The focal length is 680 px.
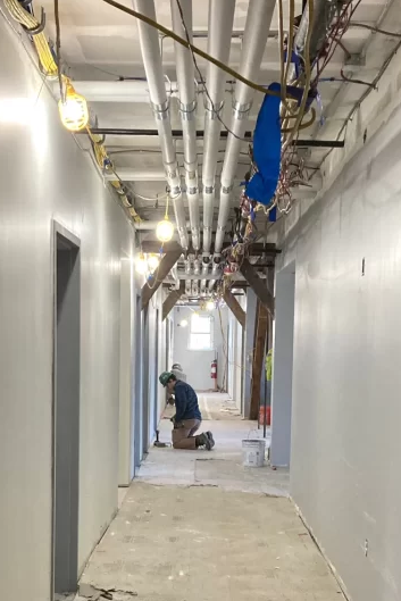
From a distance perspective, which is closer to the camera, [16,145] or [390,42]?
[16,145]

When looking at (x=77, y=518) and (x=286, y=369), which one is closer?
(x=77, y=518)

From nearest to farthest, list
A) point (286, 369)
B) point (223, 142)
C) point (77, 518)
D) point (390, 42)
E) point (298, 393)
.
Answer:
point (390, 42)
point (77, 518)
point (223, 142)
point (298, 393)
point (286, 369)

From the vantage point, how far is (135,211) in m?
7.00

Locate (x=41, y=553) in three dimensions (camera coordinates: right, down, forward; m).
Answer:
(-0.70, 1.11, 2.95)

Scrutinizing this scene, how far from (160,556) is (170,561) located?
0.50ft

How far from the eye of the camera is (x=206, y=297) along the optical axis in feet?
52.7

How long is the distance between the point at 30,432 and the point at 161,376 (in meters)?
7.40

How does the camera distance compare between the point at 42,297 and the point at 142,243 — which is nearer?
the point at 42,297

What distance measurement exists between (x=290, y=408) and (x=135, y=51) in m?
5.45

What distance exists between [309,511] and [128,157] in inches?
123

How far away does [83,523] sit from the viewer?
4181 millimetres

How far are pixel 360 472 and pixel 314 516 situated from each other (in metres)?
1.70

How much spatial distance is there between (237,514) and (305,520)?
624mm

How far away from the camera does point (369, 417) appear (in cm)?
341

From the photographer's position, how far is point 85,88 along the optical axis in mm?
3635

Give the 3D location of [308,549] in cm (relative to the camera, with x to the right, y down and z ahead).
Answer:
(79, 182, 481)

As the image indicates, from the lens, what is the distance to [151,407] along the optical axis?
9981mm

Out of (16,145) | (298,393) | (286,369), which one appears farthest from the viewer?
(286,369)

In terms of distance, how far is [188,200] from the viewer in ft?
18.6

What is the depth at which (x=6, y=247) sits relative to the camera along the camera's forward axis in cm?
244

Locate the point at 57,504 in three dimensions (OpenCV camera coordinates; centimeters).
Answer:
(-80, 115, 380)

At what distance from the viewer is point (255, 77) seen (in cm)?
287
